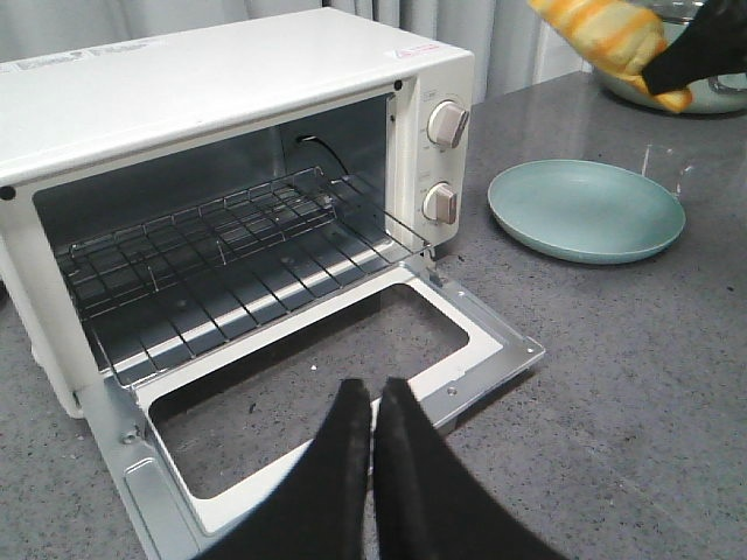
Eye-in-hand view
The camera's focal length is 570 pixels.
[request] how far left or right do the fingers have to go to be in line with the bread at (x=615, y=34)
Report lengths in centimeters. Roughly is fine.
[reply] 18 centimeters to the right.
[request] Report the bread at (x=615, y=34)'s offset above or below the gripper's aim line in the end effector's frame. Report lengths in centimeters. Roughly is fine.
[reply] 8 centimeters up.
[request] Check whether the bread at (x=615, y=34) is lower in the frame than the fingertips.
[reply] No.
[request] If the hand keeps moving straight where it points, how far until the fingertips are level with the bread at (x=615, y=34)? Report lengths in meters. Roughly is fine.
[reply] About 0.36 meters.
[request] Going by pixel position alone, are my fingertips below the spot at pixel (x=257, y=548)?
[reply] No.
